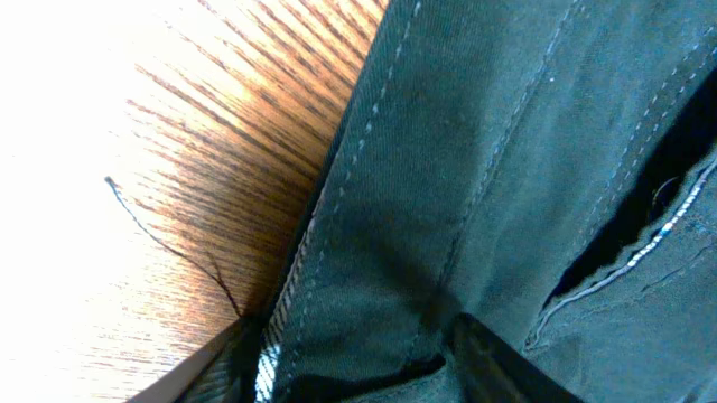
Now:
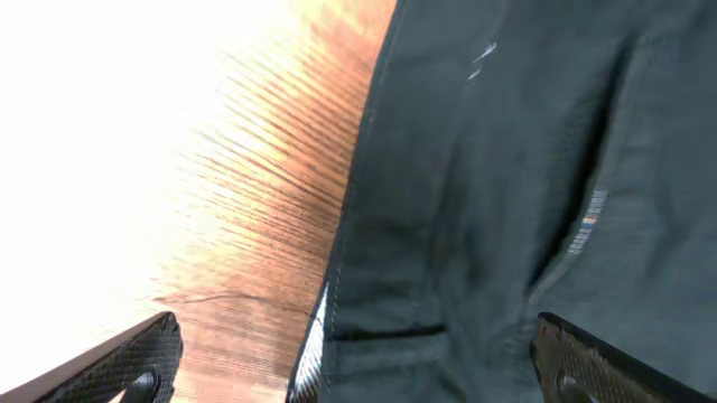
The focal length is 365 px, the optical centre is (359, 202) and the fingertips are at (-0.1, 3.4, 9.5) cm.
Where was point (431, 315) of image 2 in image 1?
[431, 347]
